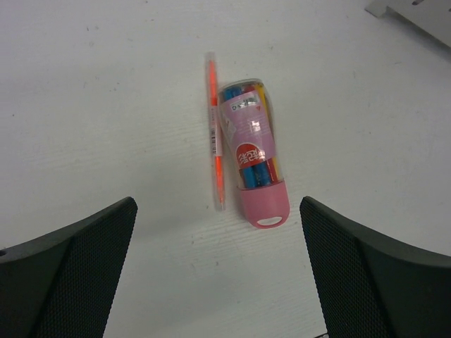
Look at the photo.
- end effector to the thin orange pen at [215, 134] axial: 0.120 m
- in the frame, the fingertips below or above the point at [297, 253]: above
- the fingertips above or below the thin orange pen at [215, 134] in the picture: below
